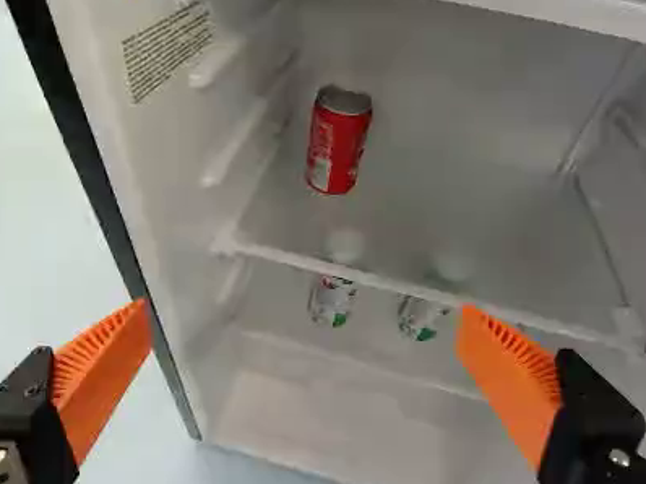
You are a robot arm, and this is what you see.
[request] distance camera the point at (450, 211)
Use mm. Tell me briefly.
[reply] From the viewpoint of this photo, the point at (450, 211) is 475 millimeters away.
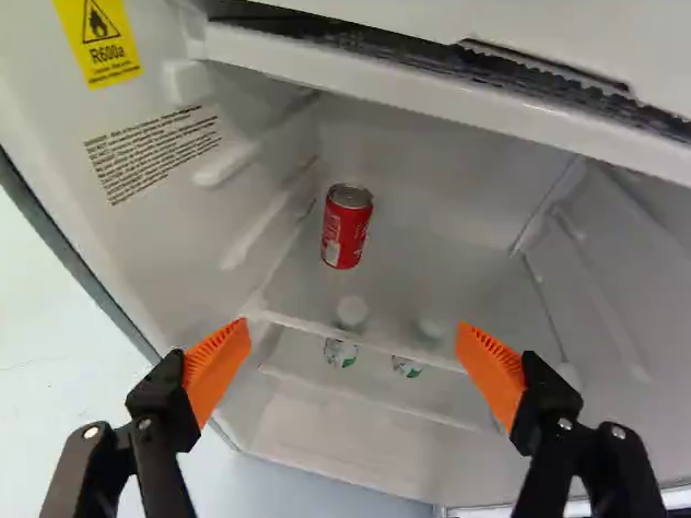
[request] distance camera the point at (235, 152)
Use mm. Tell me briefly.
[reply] From the viewpoint of this photo, the point at (235, 152) is 211 millimeters away.
